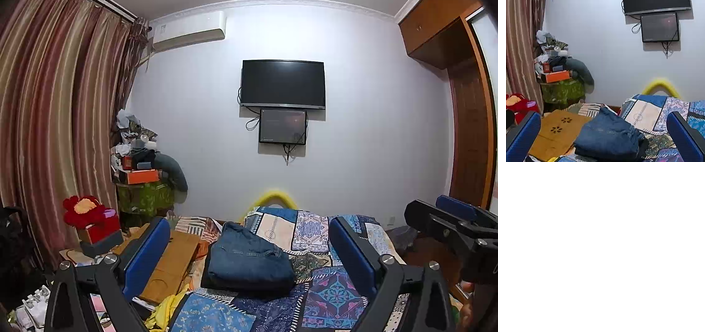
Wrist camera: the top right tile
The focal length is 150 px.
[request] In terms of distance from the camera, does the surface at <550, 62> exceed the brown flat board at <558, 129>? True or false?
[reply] true
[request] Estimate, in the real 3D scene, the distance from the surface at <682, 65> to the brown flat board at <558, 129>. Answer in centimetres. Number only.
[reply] 130.4
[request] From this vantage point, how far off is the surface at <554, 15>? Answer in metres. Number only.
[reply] 2.019
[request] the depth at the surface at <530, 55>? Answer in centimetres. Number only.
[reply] 179.7
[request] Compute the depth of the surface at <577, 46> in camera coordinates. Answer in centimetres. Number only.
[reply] 196.7
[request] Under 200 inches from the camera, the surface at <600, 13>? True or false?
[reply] true
